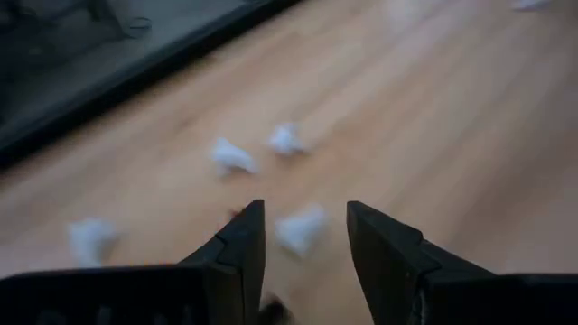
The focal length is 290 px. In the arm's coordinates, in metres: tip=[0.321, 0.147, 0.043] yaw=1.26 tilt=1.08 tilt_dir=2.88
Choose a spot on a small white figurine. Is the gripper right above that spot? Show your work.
Small white figurine: pixel (285, 143)
Going straight down, the gripper lands at: (321, 266)
Gap right in the picture ≈ -0.018 m
Gap up in the picture ≈ 0.081 m
Picture right, in the arm's axes = (cos(yaw), sin(yaw)) = (cos(1.26), sin(1.26)) = (0.306, 0.952)
Picture up, in the arm's axes = (-sin(yaw), cos(yaw)) = (-0.952, 0.306)
Move = gap right · picture right + gap up · picture up = -0.018 · (0.306, 0.952) + 0.081 · (-0.952, 0.306) = (-0.083, 0.008) m
Target = tip + move = (0.321, 0.147) + (-0.083, 0.008) = (0.238, 0.155) m
Length of the move = √((-0.083)² + 0.008²) = 0.083 m
Lined up (within 0.02 m)? 0.083 ≥ 0.02, so no
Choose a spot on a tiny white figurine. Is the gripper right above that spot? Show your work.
Tiny white figurine: pixel (229, 156)
Going straight down, the gripper lands at: (321, 266)
Gap right in the picture ≈ -0.054 m
Gap up in the picture ≈ 0.074 m
Picture right, in the arm's axes = (cos(yaw), sin(yaw)) = (cos(1.26), sin(1.26)) = (0.306, 0.952)
Picture up, in the arm's axes = (-sin(yaw), cos(yaw)) = (-0.952, 0.306)
Move = gap right · picture right + gap up · picture up = -0.054 · (0.306, 0.952) + 0.074 · (-0.952, 0.306) = (-0.087, -0.029) m
Target = tip + move = (0.321, 0.147) + (-0.087, -0.029) = (0.234, 0.118) m
Length of the move = √((-0.087)² + (-0.029)²) = 0.092 m
Lined up (within 0.02 m)? 0.092 ≥ 0.02, so no
